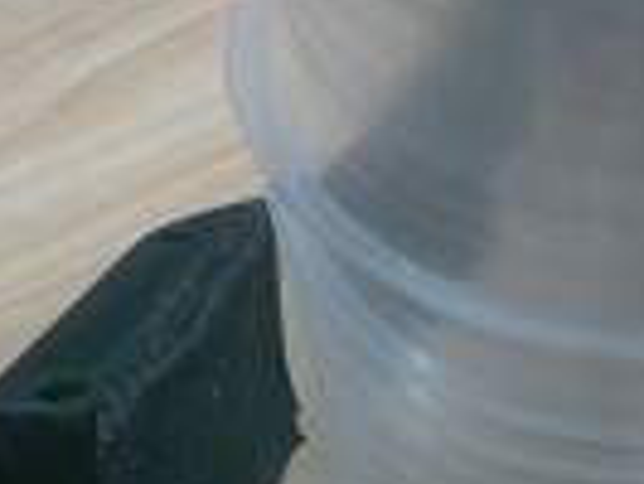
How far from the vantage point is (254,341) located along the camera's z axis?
0.304ft

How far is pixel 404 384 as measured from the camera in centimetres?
8.5

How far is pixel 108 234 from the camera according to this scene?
230mm

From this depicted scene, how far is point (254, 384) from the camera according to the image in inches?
3.66

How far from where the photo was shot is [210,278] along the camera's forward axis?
0.090 metres

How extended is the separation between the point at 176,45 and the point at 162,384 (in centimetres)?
20.6

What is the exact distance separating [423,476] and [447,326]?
0.057 ft

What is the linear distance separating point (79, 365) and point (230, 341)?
15mm

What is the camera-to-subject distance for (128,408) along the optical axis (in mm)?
72

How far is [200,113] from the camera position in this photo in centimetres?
25.3

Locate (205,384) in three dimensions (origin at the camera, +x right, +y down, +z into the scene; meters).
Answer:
(-0.008, 0.011, 0.083)

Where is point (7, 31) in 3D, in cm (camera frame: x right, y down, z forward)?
(-7.6, -5.3, 28.3)

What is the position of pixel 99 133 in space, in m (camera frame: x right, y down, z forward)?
(-0.049, -0.025, 0.253)

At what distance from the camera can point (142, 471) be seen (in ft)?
0.242

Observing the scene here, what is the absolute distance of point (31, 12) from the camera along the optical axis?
0.949 feet
